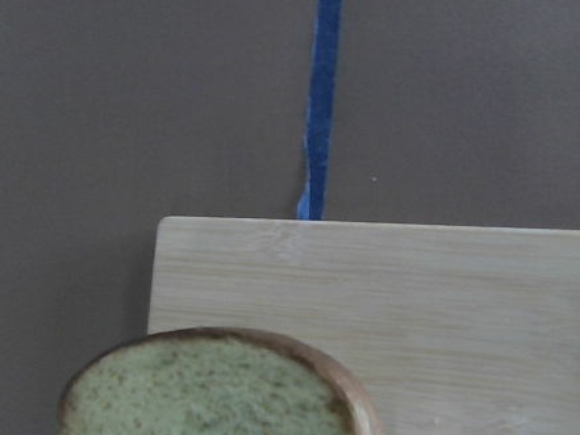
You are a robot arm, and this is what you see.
What's the distance from my viewpoint to the spot at pixel <149, 92>? -> 0.264 m
For this image, determine the depth of the spot at pixel <341, 405>. -> 0.148 m
Could you estimate how far the spot at pixel <275, 88> is from the camera? -> 0.249 m
Seen from the camera, which is farther off, the spot at pixel <46, 429> or the spot at pixel <290, 360>? -> the spot at pixel <46, 429>
Distance from camera to the spot at pixel <212, 171>: does it exceed 0.5 m? -> no
